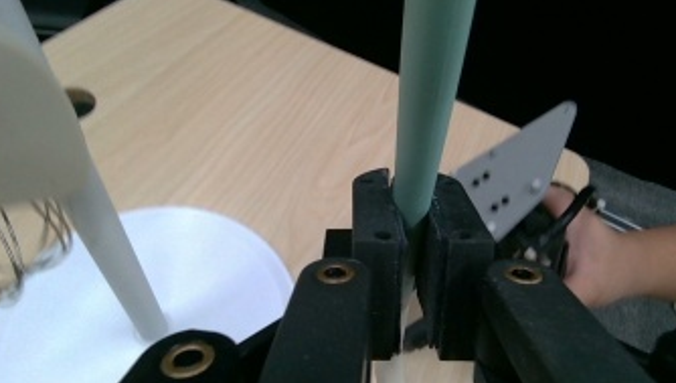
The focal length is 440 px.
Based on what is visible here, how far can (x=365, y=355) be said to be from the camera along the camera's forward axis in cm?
5.8

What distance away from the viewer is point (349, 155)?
1.504 ft

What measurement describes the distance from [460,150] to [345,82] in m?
0.160

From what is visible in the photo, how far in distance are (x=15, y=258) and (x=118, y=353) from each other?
0.390 ft

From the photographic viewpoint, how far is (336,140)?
46.8 cm

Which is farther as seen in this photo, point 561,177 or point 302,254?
point 561,177

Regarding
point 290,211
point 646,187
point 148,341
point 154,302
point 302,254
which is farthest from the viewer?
point 646,187

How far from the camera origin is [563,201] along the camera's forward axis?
0.899 feet

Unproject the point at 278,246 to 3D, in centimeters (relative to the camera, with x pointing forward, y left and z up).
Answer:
(38.0, 5.0, -4.7)

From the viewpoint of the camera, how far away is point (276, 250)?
0.377 metres

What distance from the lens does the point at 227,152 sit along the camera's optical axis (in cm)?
43.6

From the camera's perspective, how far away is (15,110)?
129 mm

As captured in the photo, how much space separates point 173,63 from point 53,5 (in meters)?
0.493

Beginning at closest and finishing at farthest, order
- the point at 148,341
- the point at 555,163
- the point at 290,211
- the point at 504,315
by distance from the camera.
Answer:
1. the point at 504,315
2. the point at 555,163
3. the point at 148,341
4. the point at 290,211

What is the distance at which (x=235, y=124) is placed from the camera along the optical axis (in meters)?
0.461

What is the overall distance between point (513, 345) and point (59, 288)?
347 millimetres

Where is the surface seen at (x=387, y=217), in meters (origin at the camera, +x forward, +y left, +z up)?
(0.091, -0.011, -0.006)

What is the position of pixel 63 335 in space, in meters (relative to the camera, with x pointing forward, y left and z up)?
(0.305, 0.184, -0.097)

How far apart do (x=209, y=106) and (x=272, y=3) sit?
1.040 metres

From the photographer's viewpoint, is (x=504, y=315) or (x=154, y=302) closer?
(x=504, y=315)

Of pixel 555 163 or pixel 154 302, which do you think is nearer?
pixel 555 163

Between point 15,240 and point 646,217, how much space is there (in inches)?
61.62

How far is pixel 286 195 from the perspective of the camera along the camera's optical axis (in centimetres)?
41.4
